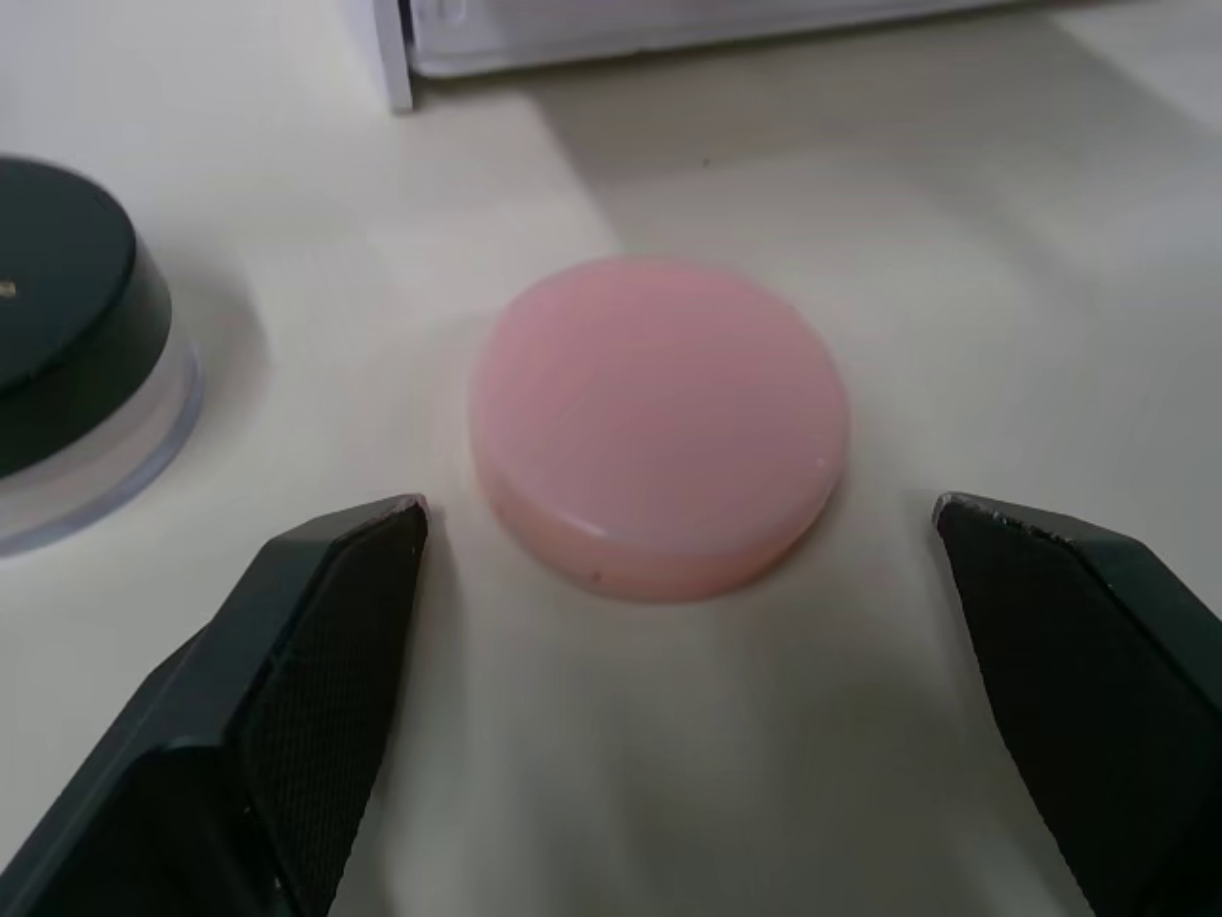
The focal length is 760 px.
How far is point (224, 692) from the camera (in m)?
0.057
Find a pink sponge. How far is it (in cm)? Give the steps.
Location: (659, 409)
Edges: (472, 417), (846, 442)
Apparent span = √((846 - 472)² + (442 - 417)²) = 375 px
Physical span ≈ 5.1 cm
Distance from the camera = focal length · physical span / apparent span = 760 · 5.1 / 375 = 10.3 cm
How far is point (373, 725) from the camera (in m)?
0.084
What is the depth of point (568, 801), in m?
0.087
